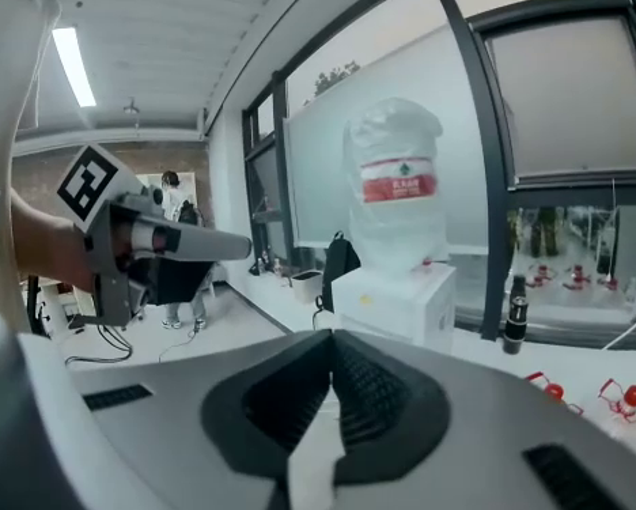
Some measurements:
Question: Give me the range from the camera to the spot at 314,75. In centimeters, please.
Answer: Somewhere near 136.9 cm.

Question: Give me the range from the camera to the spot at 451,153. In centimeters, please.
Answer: Somewhere near 79.3 cm.

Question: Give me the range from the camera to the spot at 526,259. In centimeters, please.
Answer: Somewhere near 70.8 cm.

